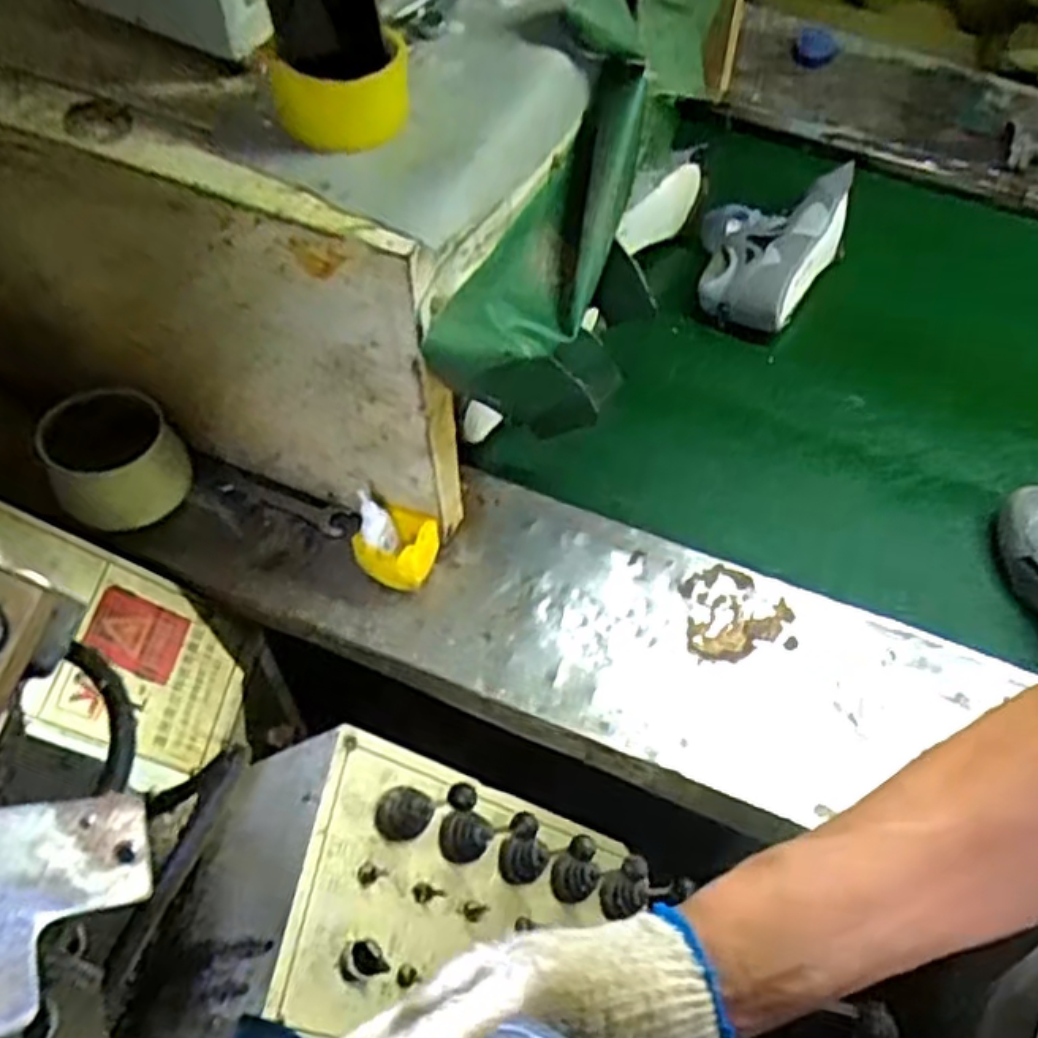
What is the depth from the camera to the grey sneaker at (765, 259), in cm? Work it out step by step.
Edges: (851, 161), (703, 315)
True size across the line of sight: about 26.5 cm
Size in the image = sqrt((851 - 703)^2 + (315 - 161)^2) = 214 px
Focal length: about 950 px
Distance = focal length * true size / size in the image = 950 * 26.5 / 214 = 117.6 cm
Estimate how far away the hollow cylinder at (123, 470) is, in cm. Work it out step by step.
Edges: (39, 461), (192, 461)
True size across the line of sight: about 14.4 cm
Size in the image = 192 - 39 = 153 px
Distance = focal length * true size / size in the image = 950 * 14.4 / 153 = 89.4 cm
